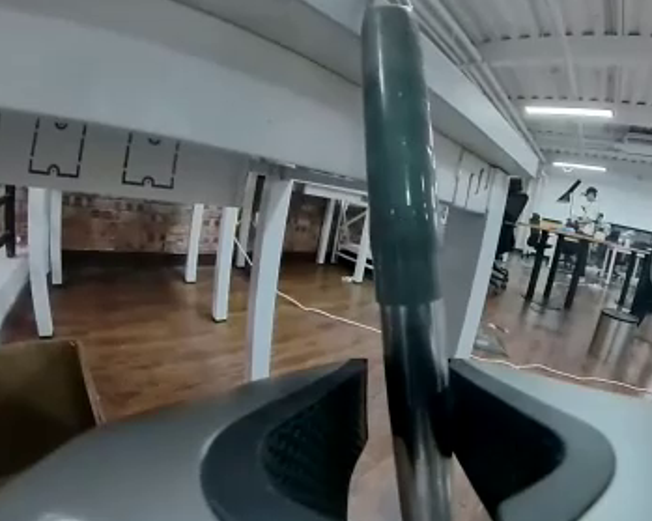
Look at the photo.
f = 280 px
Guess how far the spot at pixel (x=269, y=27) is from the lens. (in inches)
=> 3.3in
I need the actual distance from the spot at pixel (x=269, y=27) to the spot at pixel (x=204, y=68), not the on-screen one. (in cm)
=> 2.8cm
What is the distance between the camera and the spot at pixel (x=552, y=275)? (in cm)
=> 237.9cm
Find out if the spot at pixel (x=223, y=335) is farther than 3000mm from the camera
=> no
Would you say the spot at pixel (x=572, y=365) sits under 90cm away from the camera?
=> no
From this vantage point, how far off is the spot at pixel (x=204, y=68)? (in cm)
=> 9.0cm
